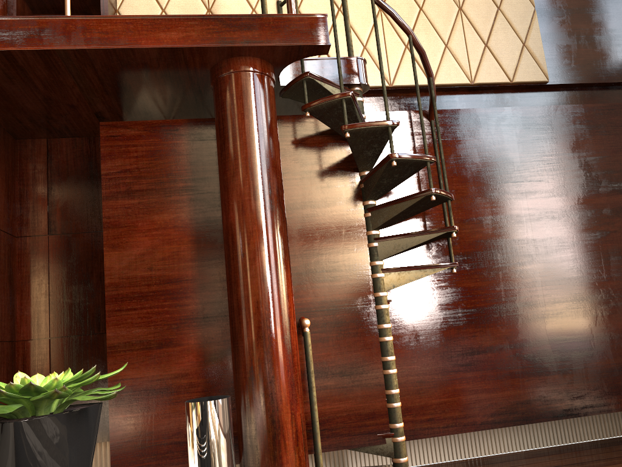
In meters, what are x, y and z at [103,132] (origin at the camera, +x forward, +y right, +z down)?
(2.83, -1.09, -0.53)

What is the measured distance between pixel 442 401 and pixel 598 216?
1434mm

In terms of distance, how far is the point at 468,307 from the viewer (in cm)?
293

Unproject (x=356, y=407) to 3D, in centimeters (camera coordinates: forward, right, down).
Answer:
(275, 23, 89)

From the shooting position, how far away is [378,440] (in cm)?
273

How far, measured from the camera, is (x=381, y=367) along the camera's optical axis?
2.80m

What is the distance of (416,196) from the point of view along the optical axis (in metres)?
2.69

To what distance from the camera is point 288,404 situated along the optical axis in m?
2.35

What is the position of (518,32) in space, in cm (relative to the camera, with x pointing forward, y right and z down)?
(397, 153, -148)

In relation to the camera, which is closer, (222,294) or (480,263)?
(222,294)

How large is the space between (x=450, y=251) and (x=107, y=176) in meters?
1.87

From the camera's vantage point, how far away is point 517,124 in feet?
10.5

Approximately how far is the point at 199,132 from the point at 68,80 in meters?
0.68

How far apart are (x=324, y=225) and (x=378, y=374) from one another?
83 centimetres

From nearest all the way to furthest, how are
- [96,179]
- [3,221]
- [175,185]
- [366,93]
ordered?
[175,185] < [3,221] < [96,179] < [366,93]

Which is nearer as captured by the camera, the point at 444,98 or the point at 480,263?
the point at 480,263

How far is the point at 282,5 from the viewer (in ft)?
12.1

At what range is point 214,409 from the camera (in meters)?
1.10

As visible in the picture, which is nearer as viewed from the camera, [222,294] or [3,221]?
[222,294]

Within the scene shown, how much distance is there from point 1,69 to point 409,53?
101 inches

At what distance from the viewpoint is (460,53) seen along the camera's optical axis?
12.7ft

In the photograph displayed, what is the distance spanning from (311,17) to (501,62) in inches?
75.2

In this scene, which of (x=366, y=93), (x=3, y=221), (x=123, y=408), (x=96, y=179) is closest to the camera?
(x=123, y=408)
